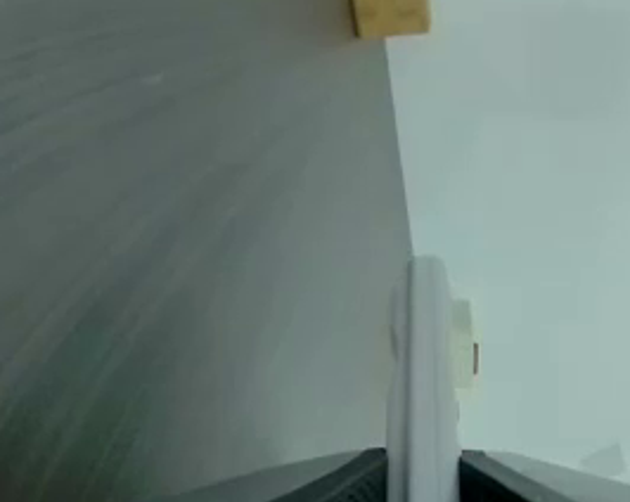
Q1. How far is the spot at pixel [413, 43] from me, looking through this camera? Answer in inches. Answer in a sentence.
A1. The spot at pixel [413, 43] is at a depth of 22.1 in.

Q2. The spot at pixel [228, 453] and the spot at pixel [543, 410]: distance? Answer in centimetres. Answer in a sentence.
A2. Measured point to point, the spot at pixel [228, 453] and the spot at pixel [543, 410] are 136.6 cm apart.

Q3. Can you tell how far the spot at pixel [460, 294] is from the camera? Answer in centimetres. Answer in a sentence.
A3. Measured from the camera, the spot at pixel [460, 294] is 84.5 cm away.

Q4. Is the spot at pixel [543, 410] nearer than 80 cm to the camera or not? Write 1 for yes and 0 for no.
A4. 0

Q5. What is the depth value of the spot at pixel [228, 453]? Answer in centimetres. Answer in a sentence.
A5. The estimated depth of the spot at pixel [228, 453] from the camera is 14.4 cm.

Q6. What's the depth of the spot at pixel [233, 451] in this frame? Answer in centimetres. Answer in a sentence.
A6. The spot at pixel [233, 451] is at a depth of 14.8 cm.

